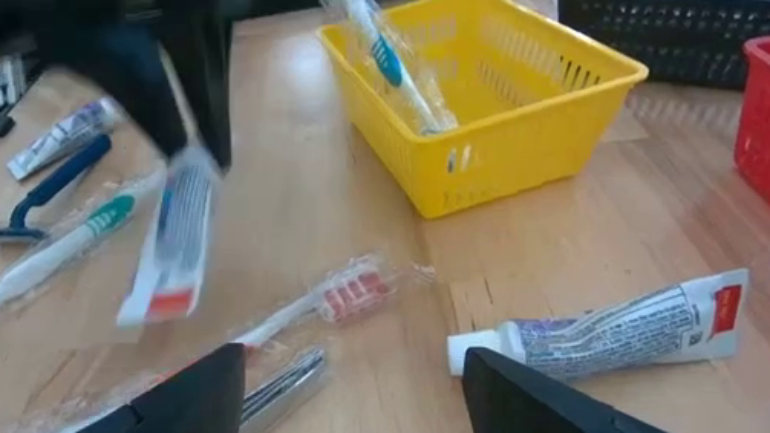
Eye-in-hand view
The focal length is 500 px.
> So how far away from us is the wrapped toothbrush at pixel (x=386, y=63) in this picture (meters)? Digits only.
0.282
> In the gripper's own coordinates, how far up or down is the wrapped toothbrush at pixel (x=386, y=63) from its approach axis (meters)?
up: 0.071
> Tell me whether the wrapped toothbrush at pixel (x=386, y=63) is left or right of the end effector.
right
